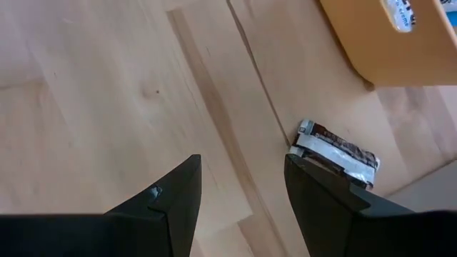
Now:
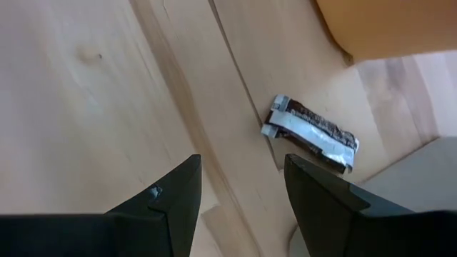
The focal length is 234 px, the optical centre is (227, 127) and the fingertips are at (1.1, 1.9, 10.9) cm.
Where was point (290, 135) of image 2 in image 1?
[315, 155]
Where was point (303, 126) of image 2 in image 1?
[326, 148]
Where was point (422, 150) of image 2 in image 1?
[444, 168]
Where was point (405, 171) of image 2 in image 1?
[425, 189]
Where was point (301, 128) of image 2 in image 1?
[325, 150]
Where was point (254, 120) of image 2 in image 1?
[283, 142]
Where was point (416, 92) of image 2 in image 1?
[437, 113]
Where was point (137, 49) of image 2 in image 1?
[185, 83]
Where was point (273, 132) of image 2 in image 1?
[299, 153]
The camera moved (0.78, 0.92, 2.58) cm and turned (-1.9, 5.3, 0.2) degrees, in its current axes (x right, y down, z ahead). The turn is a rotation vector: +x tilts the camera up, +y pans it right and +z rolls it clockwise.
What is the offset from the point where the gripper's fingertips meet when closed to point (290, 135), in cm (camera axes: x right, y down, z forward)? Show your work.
Same point in image 1: (315, 155)
Lens distortion: small
With the camera's turn undone = (315, 155) rotated by (1.9, -5.3, -0.2) degrees = (291, 146)
Parallax in y = 146 - 135 = 11 px
Pixels from centre = 146 - 127 = 19 px
Depth = (focal length * move down - pixels from centre * move ahead) / parallax = (234 * 0.92 - 19 * 2.58) / 11 = (215.28 - 49.02) / 11 = 166.26 / 11 = 15.1 cm
Right of the camera = (x - centre x) * depth / focal length = (290 - 227) * 15.1 / 234 = 4.1 cm
Down from the camera = (y - centre y) * depth / focal length = (135 - 127) * 15.1 / 234 = 0.5 cm
From the fingertips = (right, down, depth) - fingertips = (4.1, 0.5, 15.1) - (1.1, 1.9, 10.9) = (3.0, -1.4, 4.2) cm
Would closing now pinch that exact spot? no
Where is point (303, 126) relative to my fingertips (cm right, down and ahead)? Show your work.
Same point in image 1: (326, 148)
Lens distortion: small
With the camera's turn undone = (326, 148) rotated by (1.9, -5.3, -0.2) degrees = (301, 139)
Parallax in y = 139 - 126 = 13 px
Pixels from centre = 139 - 127 = 12 px
Depth = (focal length * move down - pixels from centre * move ahead) / parallax = (234 * 0.92 - 12 * 2.58) / 13 = (215.28 - 30.96) / 13 = 184.32 / 13 = 14.2 cm
Right of the camera = (x - centre x) * depth / focal length = (303 - 227) * 14.2 / 234 = 4.6 cm
Down from the camera = (y - centre y) * depth / focal length = (126 - 127) * 14.2 / 234 = -0.1 cm
From the fingertips = (right, down, depth) - fingertips = (4.6, -0.1, 14.2) - (1.1, 1.9, 10.9) = (3.5, -2.0, 3.3) cm
Would closing now pinch that exact spot? no
